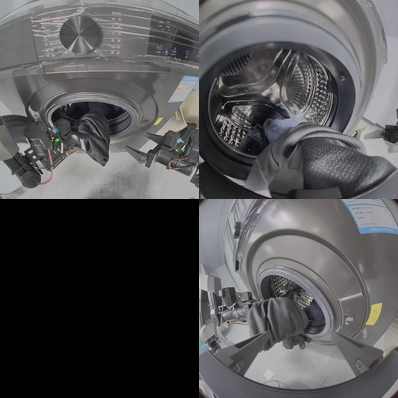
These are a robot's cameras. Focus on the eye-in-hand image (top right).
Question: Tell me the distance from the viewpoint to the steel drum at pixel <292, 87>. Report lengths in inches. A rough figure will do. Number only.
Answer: 15

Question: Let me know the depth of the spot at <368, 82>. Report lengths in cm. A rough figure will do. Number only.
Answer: 13

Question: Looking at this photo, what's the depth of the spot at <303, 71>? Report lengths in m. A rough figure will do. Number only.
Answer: 0.39

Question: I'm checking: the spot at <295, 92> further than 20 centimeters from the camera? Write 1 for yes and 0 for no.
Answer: 1

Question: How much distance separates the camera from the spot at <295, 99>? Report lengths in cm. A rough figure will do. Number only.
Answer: 43

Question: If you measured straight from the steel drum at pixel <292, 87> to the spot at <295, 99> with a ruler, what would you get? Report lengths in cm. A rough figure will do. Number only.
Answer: 8

